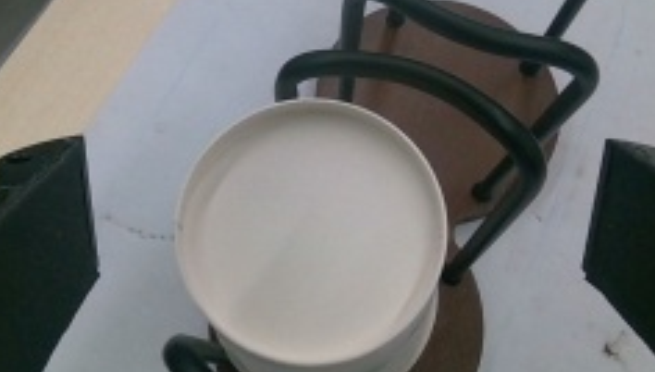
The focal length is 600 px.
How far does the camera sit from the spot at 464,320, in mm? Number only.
240
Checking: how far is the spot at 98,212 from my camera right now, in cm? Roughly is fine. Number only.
26
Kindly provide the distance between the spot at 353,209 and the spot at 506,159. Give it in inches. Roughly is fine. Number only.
5
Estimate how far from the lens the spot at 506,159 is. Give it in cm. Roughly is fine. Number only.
22
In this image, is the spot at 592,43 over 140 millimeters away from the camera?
yes
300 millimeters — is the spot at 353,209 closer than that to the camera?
yes
